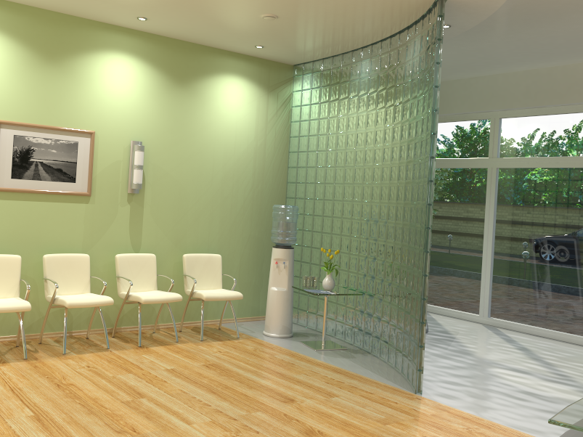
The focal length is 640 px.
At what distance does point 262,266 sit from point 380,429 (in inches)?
156

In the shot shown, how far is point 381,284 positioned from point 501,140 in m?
3.57

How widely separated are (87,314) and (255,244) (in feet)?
7.55

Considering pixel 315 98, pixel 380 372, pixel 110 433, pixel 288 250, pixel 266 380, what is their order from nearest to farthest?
pixel 110 433, pixel 266 380, pixel 380 372, pixel 288 250, pixel 315 98

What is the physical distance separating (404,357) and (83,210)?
361 cm

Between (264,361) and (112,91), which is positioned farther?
(112,91)

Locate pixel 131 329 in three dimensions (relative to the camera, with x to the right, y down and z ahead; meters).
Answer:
(-1.79, 1.25, 7.21)

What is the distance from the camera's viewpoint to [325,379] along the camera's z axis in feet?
19.0

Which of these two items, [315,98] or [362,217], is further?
[315,98]

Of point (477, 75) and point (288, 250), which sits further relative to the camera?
point (477, 75)

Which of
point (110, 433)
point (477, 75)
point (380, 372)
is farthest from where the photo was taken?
point (477, 75)

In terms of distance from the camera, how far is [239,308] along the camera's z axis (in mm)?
8137

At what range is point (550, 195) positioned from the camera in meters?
8.46

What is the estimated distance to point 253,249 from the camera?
821 centimetres

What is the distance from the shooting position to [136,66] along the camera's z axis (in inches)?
278

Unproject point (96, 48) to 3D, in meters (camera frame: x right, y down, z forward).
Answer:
(-2.07, -1.81, 6.76)

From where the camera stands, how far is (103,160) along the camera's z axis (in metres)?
6.89

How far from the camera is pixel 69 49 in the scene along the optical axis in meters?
6.58

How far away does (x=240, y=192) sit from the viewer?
26.4 feet

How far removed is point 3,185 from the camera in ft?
20.6

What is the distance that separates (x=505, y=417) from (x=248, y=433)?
205 centimetres

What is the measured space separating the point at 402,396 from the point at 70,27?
4861 mm

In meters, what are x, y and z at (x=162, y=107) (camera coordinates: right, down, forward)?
(-1.47, -1.27, 7.29)
